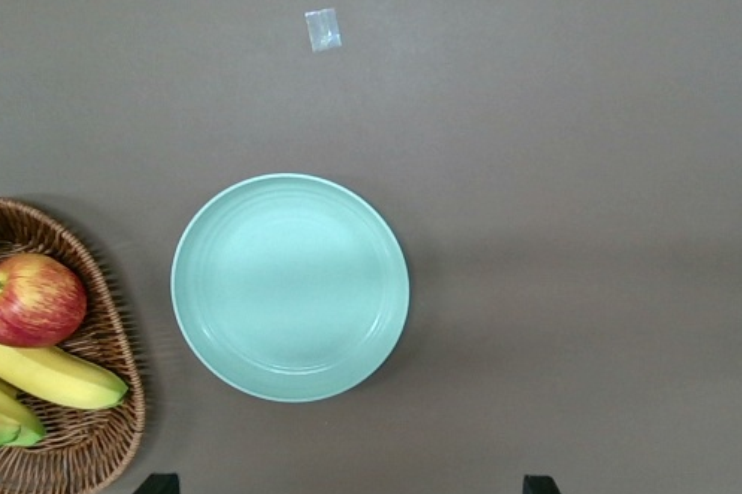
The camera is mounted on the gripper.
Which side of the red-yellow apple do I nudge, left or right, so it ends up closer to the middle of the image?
Left
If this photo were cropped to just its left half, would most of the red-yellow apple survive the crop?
Yes
